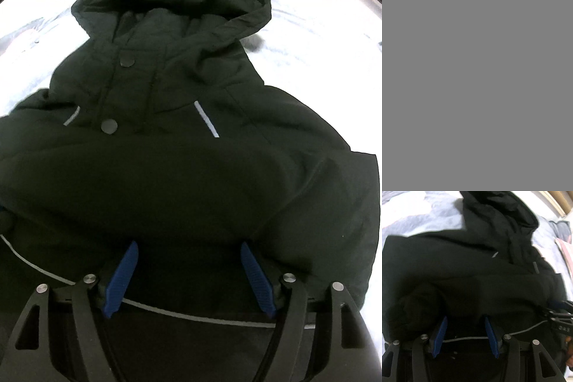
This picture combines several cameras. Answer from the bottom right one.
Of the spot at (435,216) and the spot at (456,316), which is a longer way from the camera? the spot at (435,216)
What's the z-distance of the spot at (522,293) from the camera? ~5.6 inches
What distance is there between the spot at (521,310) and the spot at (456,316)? ~3.9 inches
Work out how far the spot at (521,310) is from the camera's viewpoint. ~5.7 inches
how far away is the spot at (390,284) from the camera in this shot ~3.8 inches
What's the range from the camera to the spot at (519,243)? ~8.4 inches
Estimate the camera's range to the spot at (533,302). ~5.9 inches
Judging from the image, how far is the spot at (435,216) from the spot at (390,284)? ~7.0 inches
